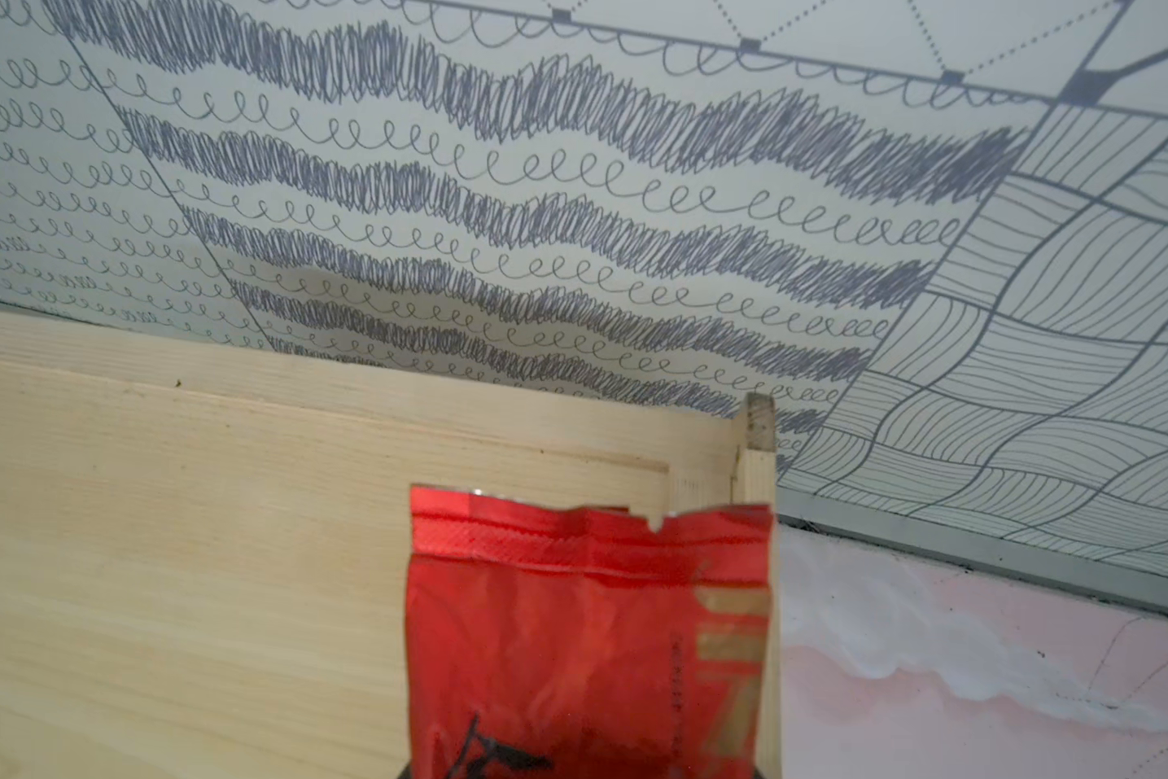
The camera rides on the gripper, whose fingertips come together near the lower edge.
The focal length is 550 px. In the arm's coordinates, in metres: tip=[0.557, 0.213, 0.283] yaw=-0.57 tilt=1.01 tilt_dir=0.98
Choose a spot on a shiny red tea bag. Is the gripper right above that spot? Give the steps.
Shiny red tea bag: pixel (583, 660)
Where the gripper would land: (573, 774)
Gap right in the image ≈ 0.000 m
Gap up in the image ≈ 0.008 m
Image right, in the arm's axes = (cos(yaw), sin(yaw)) = (cos(-0.57), sin(-0.57)) = (0.842, -0.540)
Image up, in the arm's axes = (-sin(yaw), cos(yaw)) = (0.540, 0.842)
Move = gap right × image right + gap up × image up = 0.000 × (0.842, -0.540) + 0.008 × (0.540, 0.842) = (0.004, 0.007) m
New position = tip + move = (0.557, 0.213) + (0.004, 0.007) = (0.561, 0.220) m
Distance to move = √(0.004² + 0.007²) = 0.008 m
Lined up (within 0.02 m)? 0.008 < 0.02, so yes
